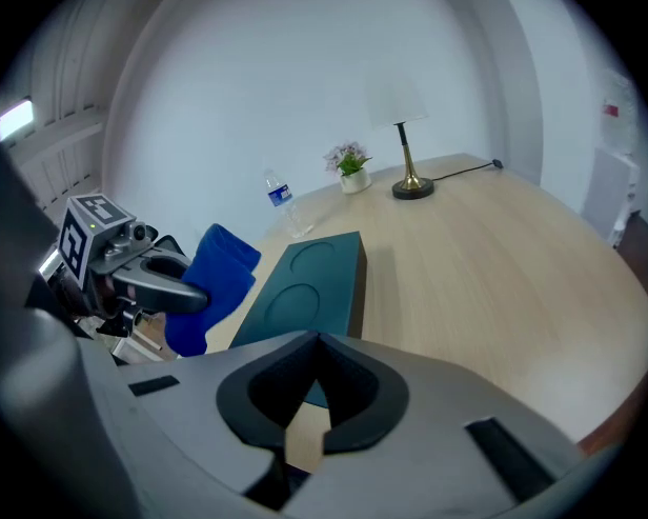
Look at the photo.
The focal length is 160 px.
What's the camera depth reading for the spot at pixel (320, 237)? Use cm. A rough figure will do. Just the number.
45

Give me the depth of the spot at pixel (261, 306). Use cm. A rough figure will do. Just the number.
21

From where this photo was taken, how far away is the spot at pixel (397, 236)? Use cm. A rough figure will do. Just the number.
32

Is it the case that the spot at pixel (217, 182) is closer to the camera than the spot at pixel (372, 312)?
No.

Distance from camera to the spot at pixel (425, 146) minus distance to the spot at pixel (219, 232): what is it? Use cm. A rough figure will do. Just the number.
47

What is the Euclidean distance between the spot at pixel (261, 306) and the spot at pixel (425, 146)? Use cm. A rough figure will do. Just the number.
96

